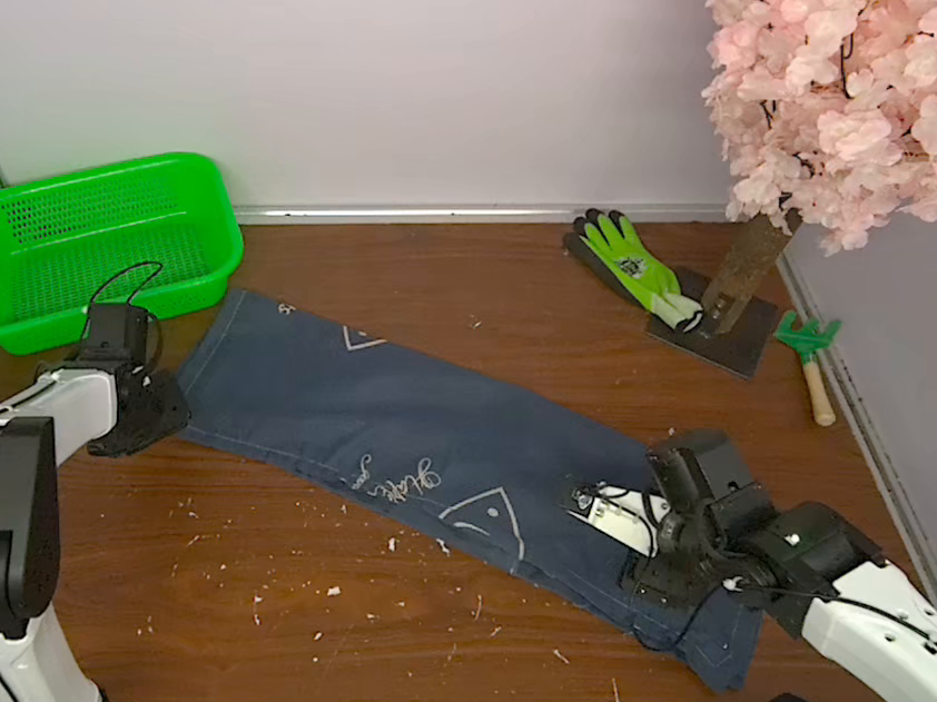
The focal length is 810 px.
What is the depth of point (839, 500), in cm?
95.1
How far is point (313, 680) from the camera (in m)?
0.825
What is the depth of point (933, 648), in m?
0.487
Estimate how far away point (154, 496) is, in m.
0.947
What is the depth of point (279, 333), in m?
1.094
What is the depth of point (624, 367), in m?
1.058
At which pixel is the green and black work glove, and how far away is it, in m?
(666, 296), 1.104 m
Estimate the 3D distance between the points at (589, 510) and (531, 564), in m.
0.175
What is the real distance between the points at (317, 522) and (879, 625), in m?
0.562
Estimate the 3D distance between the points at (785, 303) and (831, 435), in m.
0.220
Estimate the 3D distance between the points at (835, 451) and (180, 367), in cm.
82.1
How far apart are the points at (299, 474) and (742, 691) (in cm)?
50.9
